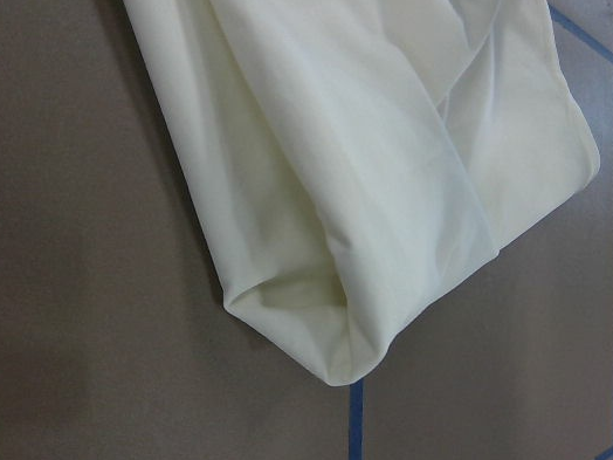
- Find the depth of the surface at (166,240). (in metres) Round it. Answer in a sentence.
- From where the picture was taken, the surface at (166,240) is about 0.21 meters away.
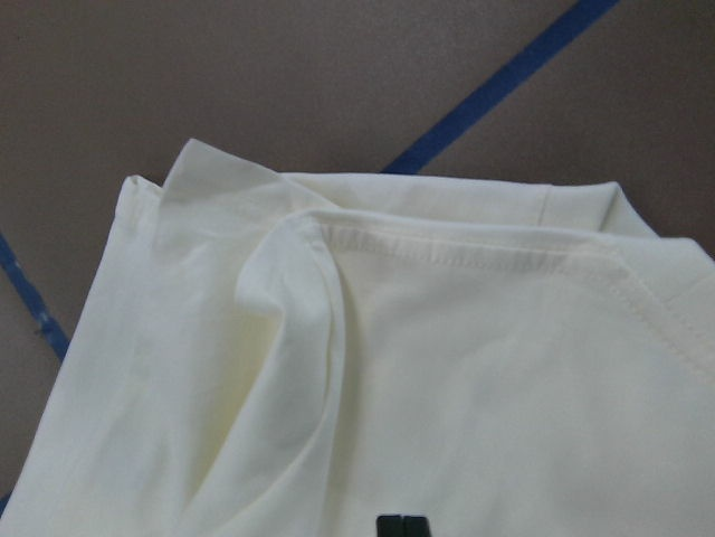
- Find the depth of the surface at (263,41). (in metres) Round it. Answer in a sentence.
- From where the picture was taken, the surface at (263,41) is about 0.22 meters away.
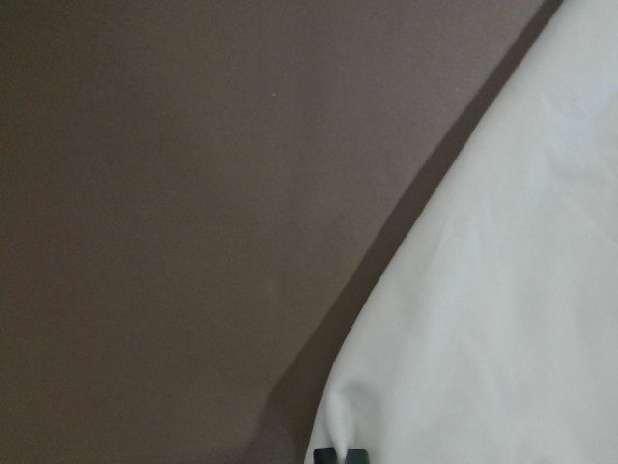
- Find the depth of the surface at (82,429). (in metres) Round it. Answer in a sentence.
- From where the picture was taken, the surface at (82,429) is about 0.15 meters away.
